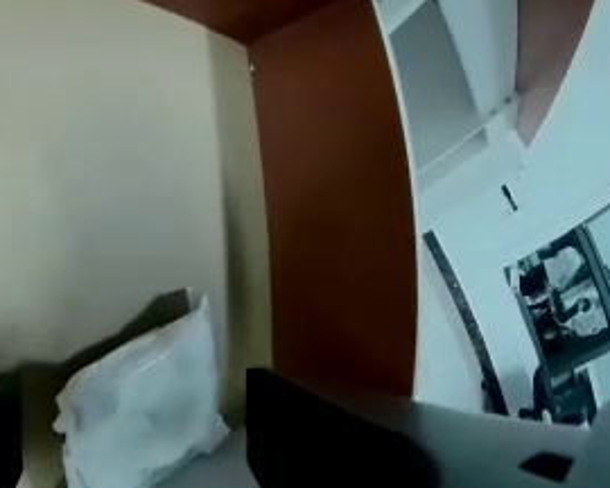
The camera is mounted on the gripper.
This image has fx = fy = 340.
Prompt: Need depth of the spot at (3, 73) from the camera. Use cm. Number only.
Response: 9.4

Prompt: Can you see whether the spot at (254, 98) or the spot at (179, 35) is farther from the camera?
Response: spot at (254, 98)

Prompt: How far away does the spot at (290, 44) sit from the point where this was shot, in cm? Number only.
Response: 22.8

